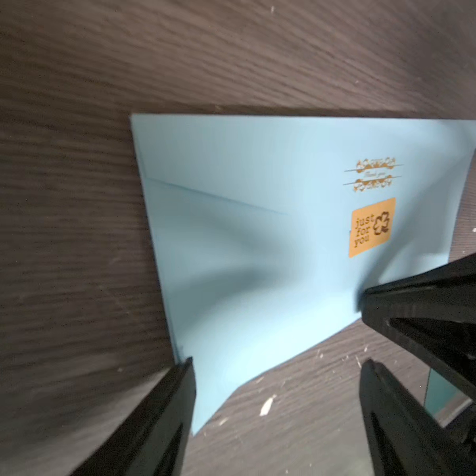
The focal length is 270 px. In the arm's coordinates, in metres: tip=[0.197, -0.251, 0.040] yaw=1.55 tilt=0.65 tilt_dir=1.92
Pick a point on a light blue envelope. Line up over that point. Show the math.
Light blue envelope: pixel (256, 187)
Spot straight below the gripper: (238, 343)
Error right in the picture ≈ 0.010 m
Error up in the picture ≈ 0.062 m
Picture right, in the arm's axes = (cos(yaw), sin(yaw)) = (cos(1.55), sin(1.55)) = (0.021, 1.000)
Picture up, in the arm's axes = (-sin(yaw), cos(yaw)) = (-1.000, 0.021)
Move = error right · picture right + error up · picture up = 0.010 · (0.021, 1.000) + 0.062 · (-1.000, 0.021) = (-0.062, 0.011) m
New position = tip + move = (0.197, -0.251) + (-0.062, 0.011) = (0.135, -0.240) m
Length of the move = √((-0.062)² + 0.011²) = 0.063 m
Lined up to begin with (within 0.02 m)? 0.063 ≥ 0.02, so no
